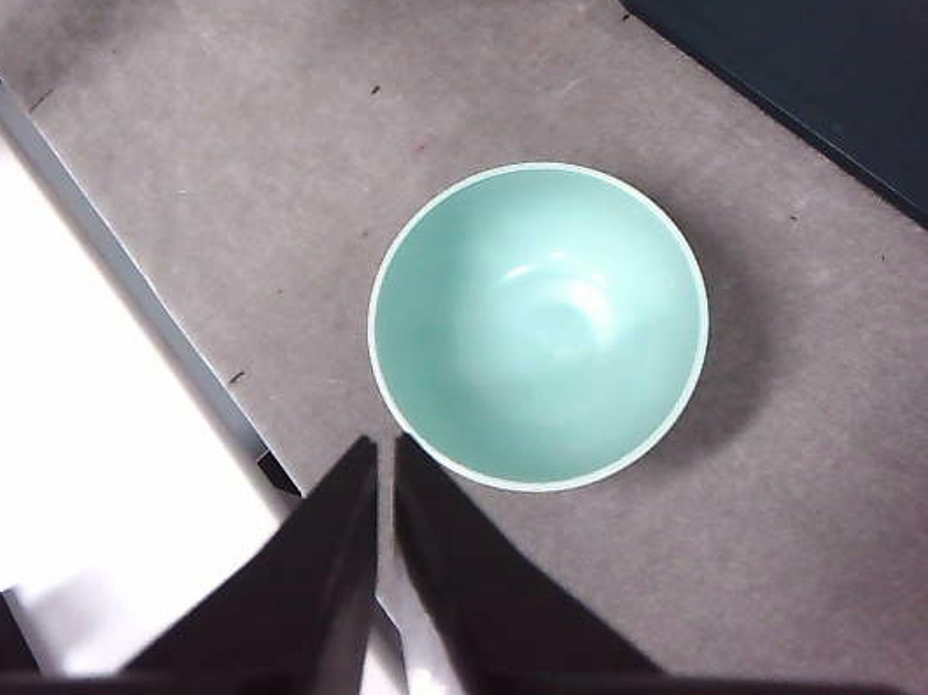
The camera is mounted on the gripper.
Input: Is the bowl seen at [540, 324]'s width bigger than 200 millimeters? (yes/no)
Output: no
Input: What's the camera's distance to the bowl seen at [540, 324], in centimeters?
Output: 32.8 centimeters
